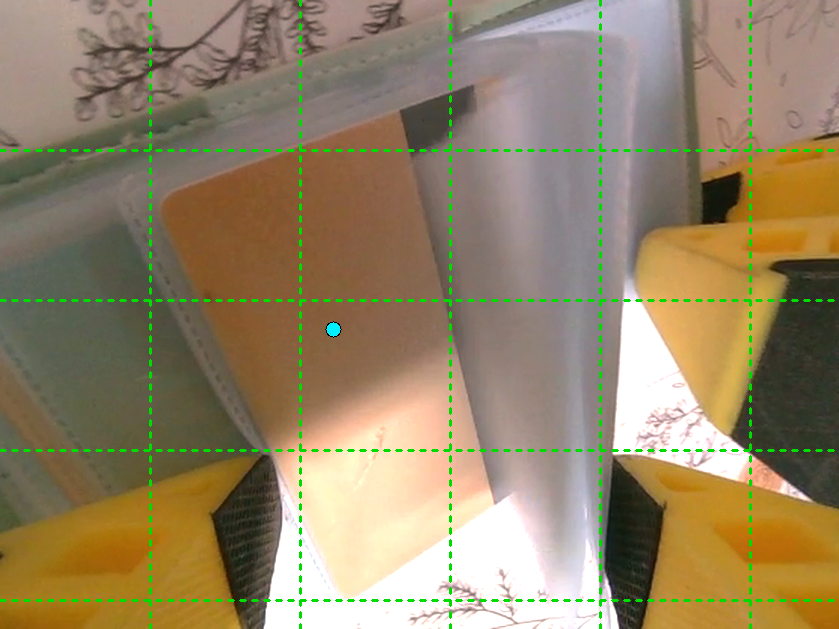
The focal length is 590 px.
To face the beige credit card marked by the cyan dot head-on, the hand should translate 1.8 cm to the left and 1.8 cm up.
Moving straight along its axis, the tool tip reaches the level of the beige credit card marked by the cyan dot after 1.6 cm.
